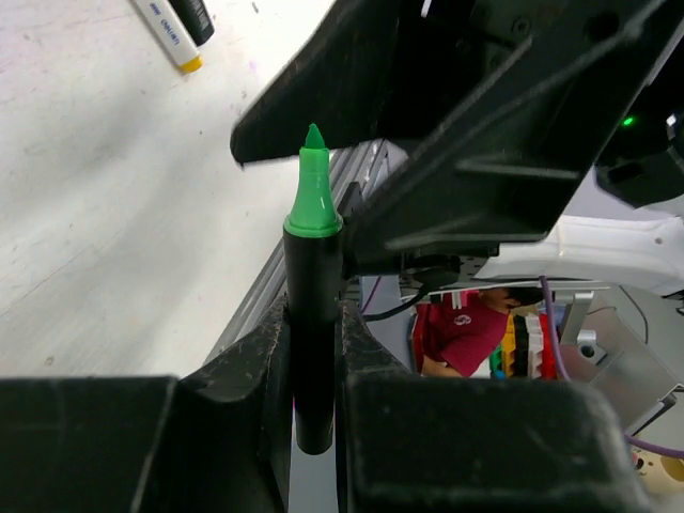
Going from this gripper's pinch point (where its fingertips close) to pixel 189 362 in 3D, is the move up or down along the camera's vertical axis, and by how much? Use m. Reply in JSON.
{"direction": "down", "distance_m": 0.038}

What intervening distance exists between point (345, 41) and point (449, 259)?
0.290m

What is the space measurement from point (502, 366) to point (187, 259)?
299.4cm

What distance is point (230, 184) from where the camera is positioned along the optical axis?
267 mm

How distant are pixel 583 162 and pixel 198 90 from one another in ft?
0.662

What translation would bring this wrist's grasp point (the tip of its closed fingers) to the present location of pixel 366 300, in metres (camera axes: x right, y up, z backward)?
(0.048, -0.037, -0.408)

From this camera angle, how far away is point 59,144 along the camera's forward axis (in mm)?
158

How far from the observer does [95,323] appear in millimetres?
170

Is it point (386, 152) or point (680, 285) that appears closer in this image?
point (680, 285)

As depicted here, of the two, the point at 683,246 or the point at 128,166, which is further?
the point at 683,246

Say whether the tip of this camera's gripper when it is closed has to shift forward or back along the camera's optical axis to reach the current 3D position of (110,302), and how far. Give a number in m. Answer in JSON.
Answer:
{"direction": "forward", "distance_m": 0.028}

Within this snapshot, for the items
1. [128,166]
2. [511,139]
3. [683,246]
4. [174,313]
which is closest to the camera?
[511,139]

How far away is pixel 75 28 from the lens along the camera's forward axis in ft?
0.545

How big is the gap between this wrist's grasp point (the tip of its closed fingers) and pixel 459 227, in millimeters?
55

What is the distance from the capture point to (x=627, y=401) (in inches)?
28.26

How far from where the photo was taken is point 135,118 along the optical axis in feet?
0.637

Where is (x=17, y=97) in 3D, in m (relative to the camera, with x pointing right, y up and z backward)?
(-0.110, 0.057, -0.144)

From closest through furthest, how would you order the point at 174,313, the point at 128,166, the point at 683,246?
the point at 128,166, the point at 174,313, the point at 683,246

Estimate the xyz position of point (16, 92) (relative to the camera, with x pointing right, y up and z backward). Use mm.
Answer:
(-110, 58, -144)

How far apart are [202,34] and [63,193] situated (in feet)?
0.401

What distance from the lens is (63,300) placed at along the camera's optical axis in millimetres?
157

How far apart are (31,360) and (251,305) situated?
0.151 meters

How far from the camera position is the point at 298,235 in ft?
0.349

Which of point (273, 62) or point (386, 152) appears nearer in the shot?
point (273, 62)

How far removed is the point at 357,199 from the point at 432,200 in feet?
1.322

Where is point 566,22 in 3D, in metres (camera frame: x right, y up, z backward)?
(0.058, 0.059, -0.102)

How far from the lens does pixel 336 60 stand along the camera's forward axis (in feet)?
0.435
